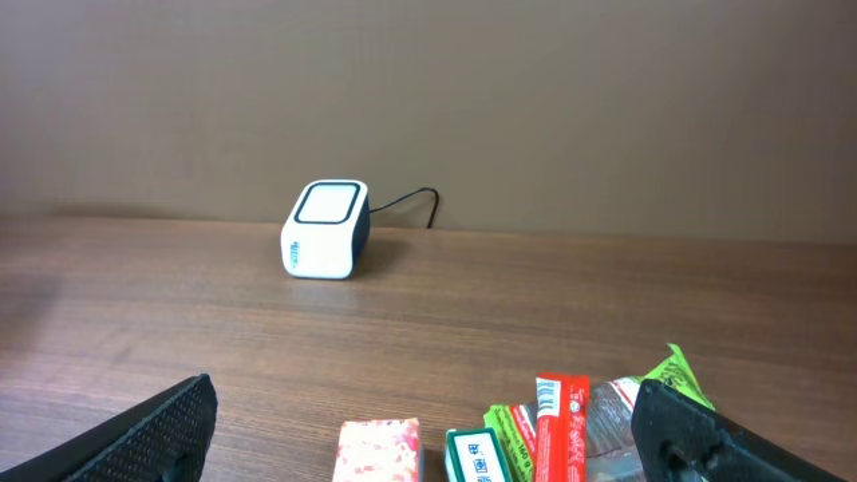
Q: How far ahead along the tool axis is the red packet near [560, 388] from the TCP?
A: ~5 inches
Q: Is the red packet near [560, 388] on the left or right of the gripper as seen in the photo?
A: right
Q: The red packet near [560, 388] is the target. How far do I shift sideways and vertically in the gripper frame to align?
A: right 3 inches / down 5 inches
